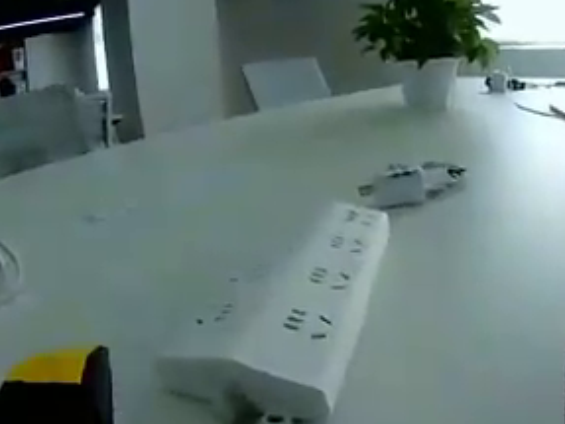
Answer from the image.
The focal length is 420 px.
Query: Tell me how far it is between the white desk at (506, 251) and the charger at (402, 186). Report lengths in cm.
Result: Close to 13.8 cm.
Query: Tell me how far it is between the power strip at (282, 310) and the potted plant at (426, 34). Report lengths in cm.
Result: Close to 85.7 cm.
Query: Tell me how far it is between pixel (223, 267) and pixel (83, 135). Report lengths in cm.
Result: Close to 107.3 cm.
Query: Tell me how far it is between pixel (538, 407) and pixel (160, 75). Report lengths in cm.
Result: Close to 298.8 cm.
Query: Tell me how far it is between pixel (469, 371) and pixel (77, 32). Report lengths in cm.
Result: Close to 616.9 cm.
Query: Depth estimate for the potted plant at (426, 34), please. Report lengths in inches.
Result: 33.9 in.
